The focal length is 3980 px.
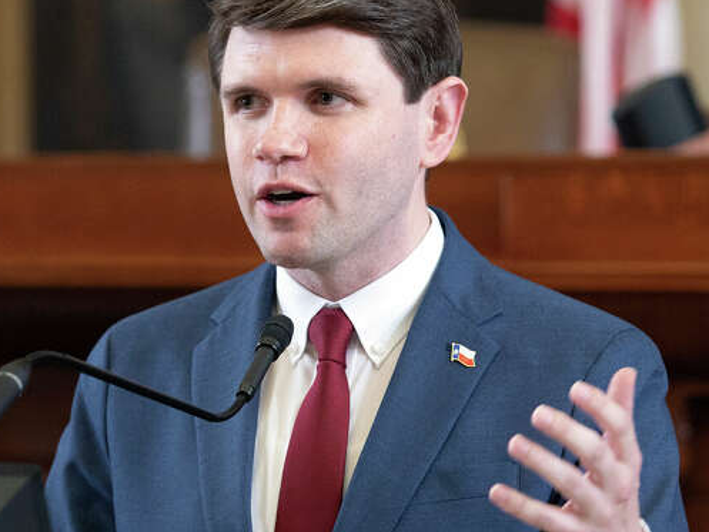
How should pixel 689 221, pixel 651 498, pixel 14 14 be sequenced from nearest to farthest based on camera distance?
pixel 651 498, pixel 689 221, pixel 14 14

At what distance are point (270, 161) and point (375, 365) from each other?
14.6 inches

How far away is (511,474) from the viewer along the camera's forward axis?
4064 millimetres

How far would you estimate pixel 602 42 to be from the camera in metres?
12.7

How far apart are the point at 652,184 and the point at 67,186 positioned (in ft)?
3.50

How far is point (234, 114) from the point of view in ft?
13.4

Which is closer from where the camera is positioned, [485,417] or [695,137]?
[485,417]

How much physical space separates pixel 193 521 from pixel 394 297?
33 cm

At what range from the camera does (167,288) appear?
21.6 ft

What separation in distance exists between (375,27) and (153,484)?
0.59m

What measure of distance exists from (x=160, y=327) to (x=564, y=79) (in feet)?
20.5

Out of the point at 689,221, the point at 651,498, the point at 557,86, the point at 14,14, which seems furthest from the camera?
the point at 14,14

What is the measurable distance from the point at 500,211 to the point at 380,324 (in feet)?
7.16

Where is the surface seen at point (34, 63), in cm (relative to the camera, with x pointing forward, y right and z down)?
(1562, -126, -80)

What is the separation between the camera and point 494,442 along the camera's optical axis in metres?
4.09

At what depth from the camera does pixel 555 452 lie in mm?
4014

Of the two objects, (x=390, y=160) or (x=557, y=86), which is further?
(x=557, y=86)

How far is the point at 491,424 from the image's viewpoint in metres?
4.09

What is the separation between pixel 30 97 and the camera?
15650 millimetres

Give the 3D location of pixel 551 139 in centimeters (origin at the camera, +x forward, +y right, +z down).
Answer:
(1051, 52, -34)

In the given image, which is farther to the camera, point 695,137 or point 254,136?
point 695,137

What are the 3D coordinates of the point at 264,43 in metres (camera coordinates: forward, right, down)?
(3.97, -0.09, -0.22)

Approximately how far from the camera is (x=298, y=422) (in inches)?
163
